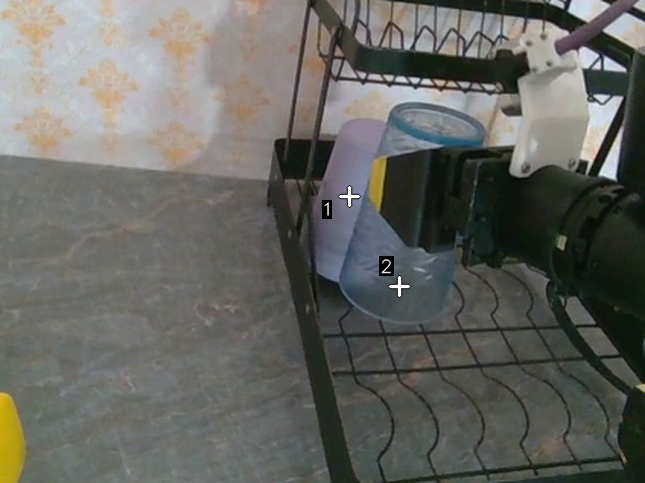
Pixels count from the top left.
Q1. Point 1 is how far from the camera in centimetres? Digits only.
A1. 48.8

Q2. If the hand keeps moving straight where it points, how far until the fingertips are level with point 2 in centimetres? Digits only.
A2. 27.2

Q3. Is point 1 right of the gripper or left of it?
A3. right

